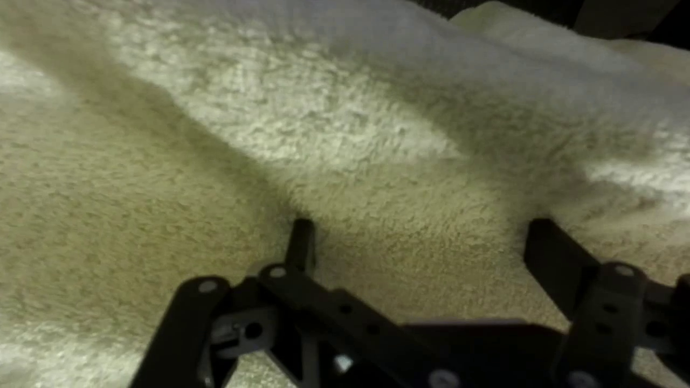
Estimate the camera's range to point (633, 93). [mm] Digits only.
126
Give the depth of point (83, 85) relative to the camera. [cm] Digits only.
12.9
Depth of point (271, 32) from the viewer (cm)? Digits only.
11.5
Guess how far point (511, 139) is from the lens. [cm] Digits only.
13.0
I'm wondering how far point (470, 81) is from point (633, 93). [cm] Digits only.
5.3
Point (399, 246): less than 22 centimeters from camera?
yes
